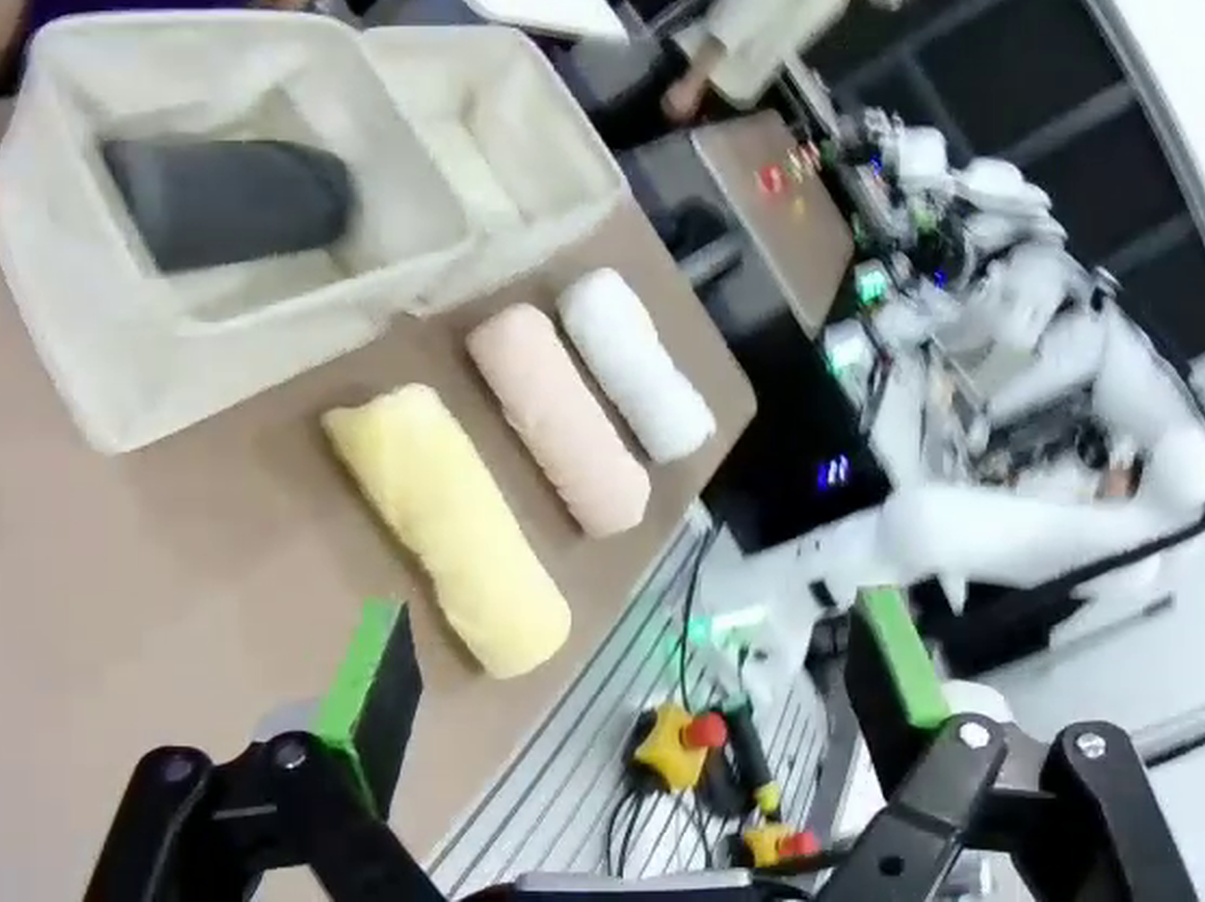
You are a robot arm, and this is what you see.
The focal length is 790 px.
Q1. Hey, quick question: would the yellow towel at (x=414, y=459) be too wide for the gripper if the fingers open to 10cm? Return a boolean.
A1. false

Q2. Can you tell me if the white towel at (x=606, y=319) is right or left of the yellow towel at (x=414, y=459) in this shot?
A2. right

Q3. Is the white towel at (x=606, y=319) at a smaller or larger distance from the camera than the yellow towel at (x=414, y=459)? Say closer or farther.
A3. farther

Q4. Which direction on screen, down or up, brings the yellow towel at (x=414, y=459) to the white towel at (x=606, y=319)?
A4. up

